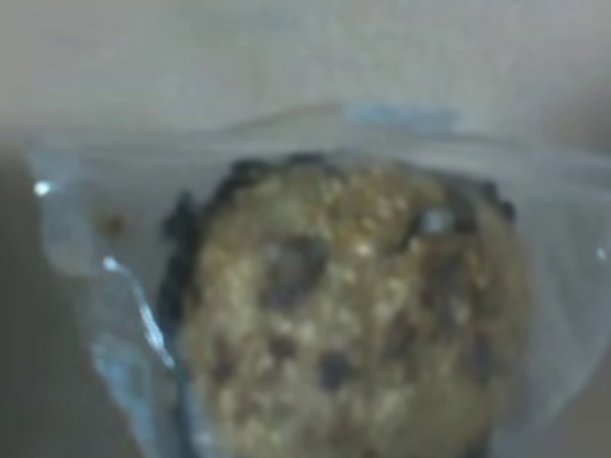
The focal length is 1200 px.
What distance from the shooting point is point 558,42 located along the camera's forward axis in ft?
0.587

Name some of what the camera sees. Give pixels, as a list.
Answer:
- bagged cookie [348,351]

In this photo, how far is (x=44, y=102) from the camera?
186 mm

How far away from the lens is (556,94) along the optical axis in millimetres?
180

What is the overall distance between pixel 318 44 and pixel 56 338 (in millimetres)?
63

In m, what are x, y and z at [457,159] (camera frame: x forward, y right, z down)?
(0.182, 0.023, -0.010)

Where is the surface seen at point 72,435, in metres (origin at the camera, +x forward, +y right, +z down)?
(0.197, -0.038, 0.034)

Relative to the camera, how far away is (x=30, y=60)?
185 mm

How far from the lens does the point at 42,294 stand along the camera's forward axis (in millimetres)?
193

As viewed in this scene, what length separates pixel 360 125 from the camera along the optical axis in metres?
0.181

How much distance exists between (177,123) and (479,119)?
0.046 metres

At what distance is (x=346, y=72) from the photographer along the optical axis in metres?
0.182

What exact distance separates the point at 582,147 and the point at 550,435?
46mm

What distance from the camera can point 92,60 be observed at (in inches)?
7.27
